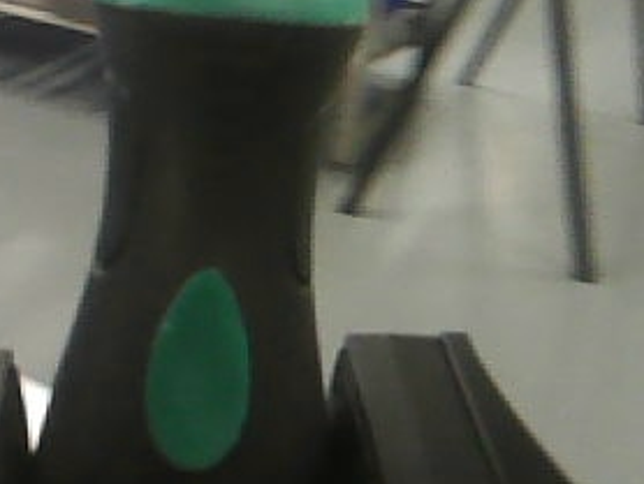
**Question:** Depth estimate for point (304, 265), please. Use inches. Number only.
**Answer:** 4.2

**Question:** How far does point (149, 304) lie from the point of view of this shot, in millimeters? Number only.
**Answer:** 98

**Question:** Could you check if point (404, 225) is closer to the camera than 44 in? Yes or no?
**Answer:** no

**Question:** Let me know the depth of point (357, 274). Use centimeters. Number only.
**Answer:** 241.9

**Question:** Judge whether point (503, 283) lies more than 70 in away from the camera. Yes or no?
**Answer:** yes

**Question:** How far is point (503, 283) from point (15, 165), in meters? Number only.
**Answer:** 1.158

